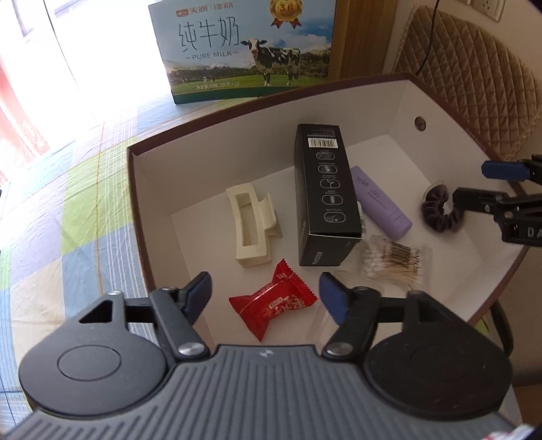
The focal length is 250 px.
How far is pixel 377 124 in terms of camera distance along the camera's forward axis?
0.319 m

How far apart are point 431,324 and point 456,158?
29.3 centimetres

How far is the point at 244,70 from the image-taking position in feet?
1.185

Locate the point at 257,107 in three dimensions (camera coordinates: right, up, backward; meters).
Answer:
(-0.008, 0.101, -0.223)

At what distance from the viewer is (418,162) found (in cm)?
31.9

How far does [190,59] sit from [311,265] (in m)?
0.351

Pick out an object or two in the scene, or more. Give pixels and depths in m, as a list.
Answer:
- black carton [322, 193]: 0.207 m
- dark purple scrunchie [440, 213]: 0.255 m
- lilac tube [379, 206]: 0.268 m
- milk carton box [244, 47]: 0.323 m
- checked tablecloth [68, 210]: 0.304 m
- red candy packet [274, 305]: 0.213 m

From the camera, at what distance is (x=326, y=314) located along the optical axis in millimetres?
230

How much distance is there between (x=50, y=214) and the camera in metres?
0.301

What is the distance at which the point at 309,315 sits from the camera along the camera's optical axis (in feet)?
0.755

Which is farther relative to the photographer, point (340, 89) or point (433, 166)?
point (433, 166)

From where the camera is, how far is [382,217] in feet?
0.866

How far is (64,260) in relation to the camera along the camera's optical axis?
0.263m

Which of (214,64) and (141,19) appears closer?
(214,64)

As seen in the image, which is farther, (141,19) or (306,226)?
(141,19)

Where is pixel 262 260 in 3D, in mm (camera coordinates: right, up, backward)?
(-4, -44, -245)

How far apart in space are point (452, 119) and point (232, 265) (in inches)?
12.48

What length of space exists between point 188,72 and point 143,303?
39.1 cm
